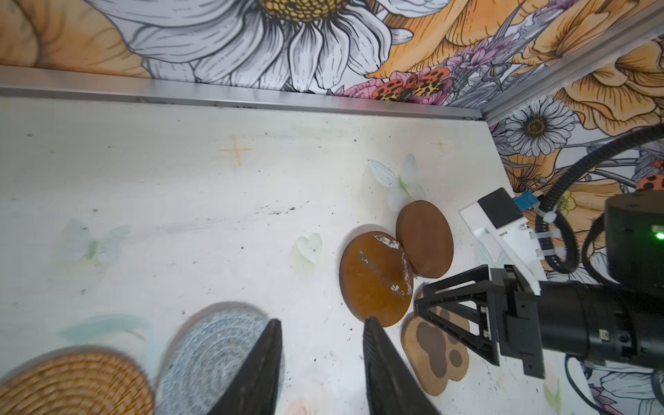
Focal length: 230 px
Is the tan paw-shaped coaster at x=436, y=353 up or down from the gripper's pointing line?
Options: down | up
down
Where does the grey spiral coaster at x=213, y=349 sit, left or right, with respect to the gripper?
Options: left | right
left
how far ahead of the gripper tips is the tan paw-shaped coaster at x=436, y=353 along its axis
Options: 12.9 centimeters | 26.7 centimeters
12.9 centimeters
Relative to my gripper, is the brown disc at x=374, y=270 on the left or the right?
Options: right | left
right
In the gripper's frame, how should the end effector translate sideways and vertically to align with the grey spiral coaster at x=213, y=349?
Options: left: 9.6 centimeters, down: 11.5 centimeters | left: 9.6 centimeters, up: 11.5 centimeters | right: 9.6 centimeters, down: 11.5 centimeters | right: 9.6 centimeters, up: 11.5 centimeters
left: 9.6 centimeters, down: 11.5 centimeters
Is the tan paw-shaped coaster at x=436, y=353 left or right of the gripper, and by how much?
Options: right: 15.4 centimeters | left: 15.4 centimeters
right: 15.4 centimeters
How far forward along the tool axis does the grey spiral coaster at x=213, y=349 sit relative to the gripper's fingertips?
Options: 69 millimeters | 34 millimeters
69 millimeters
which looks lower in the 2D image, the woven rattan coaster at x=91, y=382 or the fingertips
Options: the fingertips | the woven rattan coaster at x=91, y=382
the woven rattan coaster at x=91, y=382
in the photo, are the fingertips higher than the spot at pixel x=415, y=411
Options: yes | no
yes
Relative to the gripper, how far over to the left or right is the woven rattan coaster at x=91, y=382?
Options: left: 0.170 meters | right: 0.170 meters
left: 0.170 meters
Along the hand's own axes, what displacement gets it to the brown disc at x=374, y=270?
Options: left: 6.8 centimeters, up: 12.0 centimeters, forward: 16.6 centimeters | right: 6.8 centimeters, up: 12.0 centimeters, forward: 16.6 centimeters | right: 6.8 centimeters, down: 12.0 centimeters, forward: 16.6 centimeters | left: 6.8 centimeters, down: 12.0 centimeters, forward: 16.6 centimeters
right: 6.8 centimeters, down: 12.0 centimeters, forward: 16.6 centimeters
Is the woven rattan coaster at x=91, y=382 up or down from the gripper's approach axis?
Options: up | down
down
